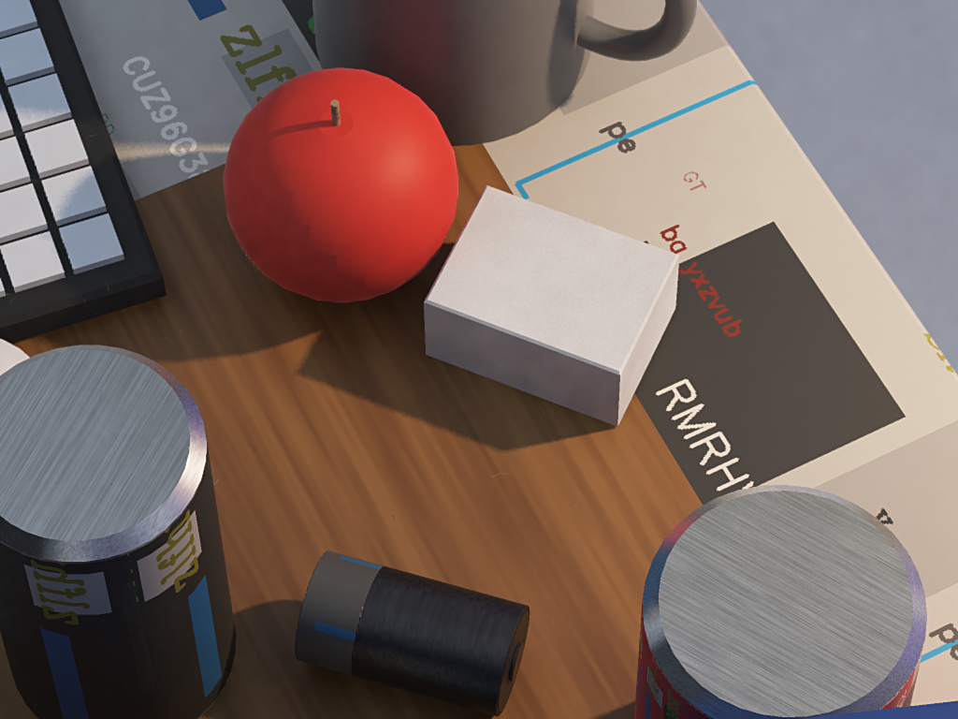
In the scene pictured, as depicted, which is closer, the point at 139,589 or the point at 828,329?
the point at 139,589

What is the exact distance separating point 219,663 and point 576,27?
9.47 inches

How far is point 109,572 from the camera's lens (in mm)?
910

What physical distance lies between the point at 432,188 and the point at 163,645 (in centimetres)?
17.3

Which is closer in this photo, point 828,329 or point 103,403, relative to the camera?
point 103,403

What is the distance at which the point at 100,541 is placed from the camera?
90.2 centimetres

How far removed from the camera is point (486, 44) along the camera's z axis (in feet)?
3.51

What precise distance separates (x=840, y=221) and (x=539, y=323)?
11.6 cm

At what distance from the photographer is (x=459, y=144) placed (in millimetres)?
1113

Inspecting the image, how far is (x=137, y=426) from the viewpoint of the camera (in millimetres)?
919

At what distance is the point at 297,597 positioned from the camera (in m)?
1.03

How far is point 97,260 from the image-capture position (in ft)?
3.52

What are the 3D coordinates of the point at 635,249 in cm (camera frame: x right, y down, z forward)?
(4.7, -3.3, 105.5)

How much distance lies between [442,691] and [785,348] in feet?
0.54

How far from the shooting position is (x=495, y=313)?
41.07 inches

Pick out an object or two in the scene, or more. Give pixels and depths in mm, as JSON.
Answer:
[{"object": "battery", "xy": [412, 633], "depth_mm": 988}, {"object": "box", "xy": [551, 304], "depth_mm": 1045}]

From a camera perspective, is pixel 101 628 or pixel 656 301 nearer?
pixel 101 628

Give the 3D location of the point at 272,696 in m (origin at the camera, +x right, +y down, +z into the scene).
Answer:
(-0.060, 0.098, 1.013)
